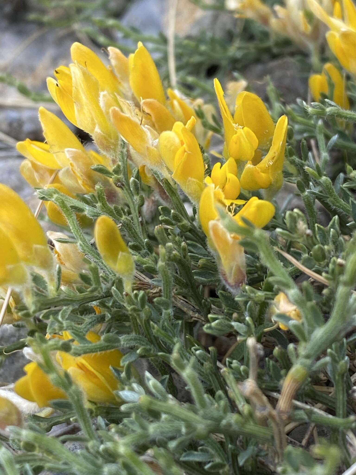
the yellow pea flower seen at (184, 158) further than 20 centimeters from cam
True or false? false
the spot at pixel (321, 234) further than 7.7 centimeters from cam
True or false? true
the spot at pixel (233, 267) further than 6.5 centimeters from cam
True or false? true
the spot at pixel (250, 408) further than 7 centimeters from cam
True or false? true
